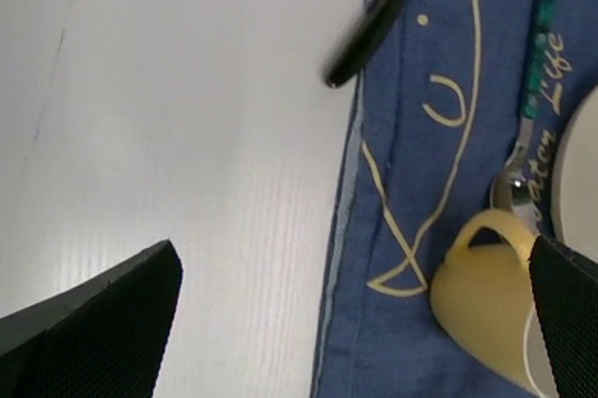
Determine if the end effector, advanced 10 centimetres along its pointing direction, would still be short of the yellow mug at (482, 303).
No

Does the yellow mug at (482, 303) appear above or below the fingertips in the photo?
Below

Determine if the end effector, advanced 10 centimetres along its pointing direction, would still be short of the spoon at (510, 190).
Yes

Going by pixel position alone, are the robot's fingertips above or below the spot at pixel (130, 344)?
Above

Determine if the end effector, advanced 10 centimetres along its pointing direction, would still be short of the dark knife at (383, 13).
Yes

